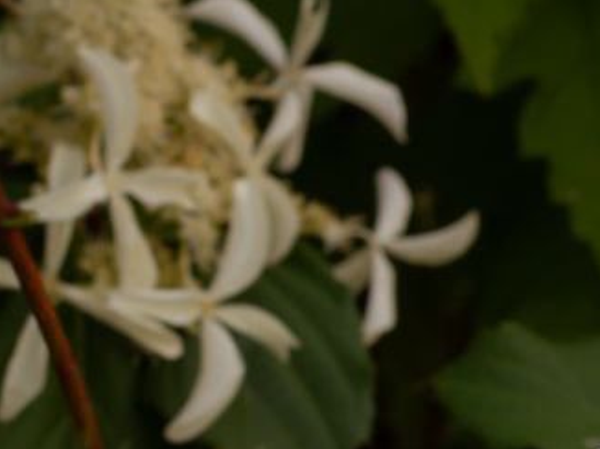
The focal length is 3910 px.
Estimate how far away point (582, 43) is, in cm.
143.1
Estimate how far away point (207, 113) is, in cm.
122.2
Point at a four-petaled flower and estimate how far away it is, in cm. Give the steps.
Pixel: (219, 315)
Edges: (183, 442), (251, 183)
Span in pixels = sqrt((251 - 183)^2 + (442 - 183)^2) = 268 px
Physical span: about 8.3 cm
Depth = focal length * physical span / span in pixels = 3910 * 8.3 / 268 = 121.1 cm
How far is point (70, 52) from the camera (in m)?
1.210
